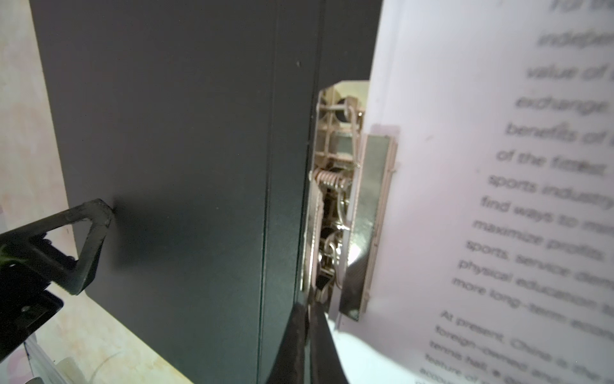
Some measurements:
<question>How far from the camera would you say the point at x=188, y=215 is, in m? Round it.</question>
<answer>Around 0.13 metres</answer>
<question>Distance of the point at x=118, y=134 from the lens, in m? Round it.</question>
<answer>Around 0.14 metres</answer>
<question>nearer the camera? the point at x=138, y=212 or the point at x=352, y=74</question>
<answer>The point at x=352, y=74</answer>
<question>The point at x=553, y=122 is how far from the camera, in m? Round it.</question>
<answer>Around 0.05 metres</answer>
